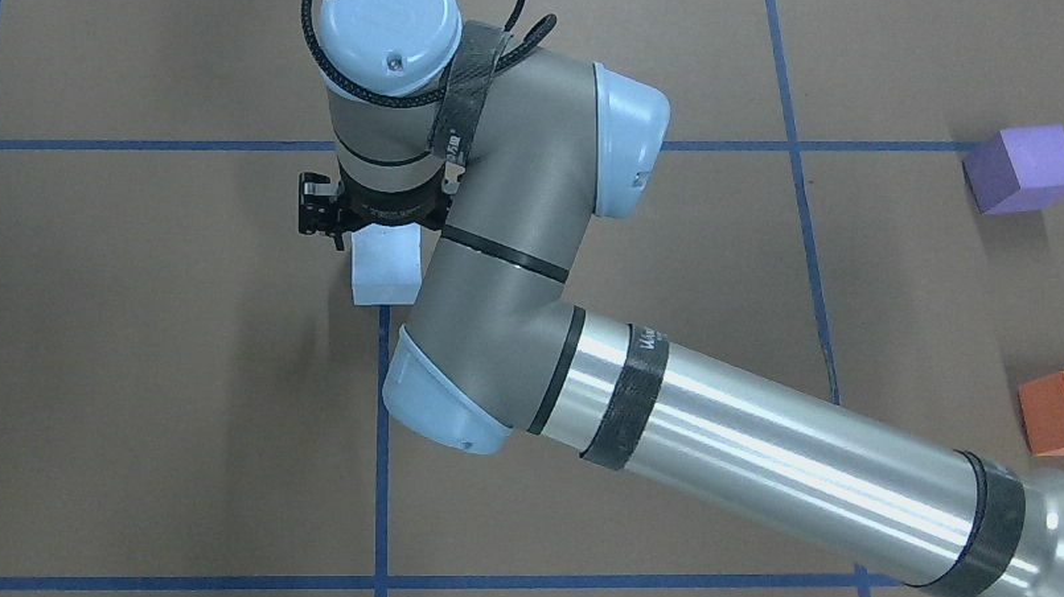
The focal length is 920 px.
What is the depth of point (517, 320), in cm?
48.6
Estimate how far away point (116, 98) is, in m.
0.912
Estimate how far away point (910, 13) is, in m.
0.961
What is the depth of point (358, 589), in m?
0.756
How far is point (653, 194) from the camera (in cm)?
88.5
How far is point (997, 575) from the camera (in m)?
0.459
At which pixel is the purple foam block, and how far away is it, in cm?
(1018, 168), 83.2 cm
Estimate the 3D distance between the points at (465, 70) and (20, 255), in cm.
54.6
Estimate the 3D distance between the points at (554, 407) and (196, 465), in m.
0.412
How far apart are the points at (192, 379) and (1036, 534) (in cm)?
61.9
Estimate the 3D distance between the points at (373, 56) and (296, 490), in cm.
44.1
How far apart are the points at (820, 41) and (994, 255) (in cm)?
26.5
